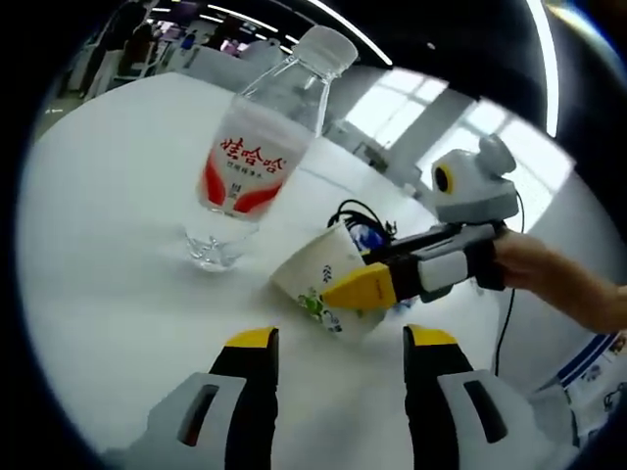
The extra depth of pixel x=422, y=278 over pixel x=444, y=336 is 0.037 m.
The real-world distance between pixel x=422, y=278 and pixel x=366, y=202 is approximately 0.456 m.
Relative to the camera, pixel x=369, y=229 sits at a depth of 0.311 m.
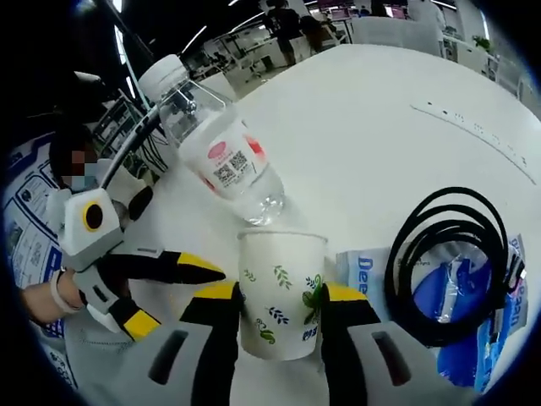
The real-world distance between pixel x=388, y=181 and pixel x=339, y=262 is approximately 0.104 m.
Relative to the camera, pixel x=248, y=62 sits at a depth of 3.119 m.
